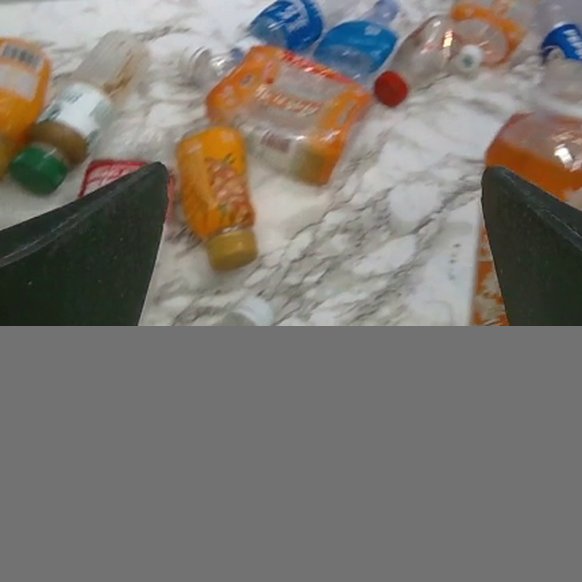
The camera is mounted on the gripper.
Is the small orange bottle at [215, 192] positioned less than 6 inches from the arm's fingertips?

no

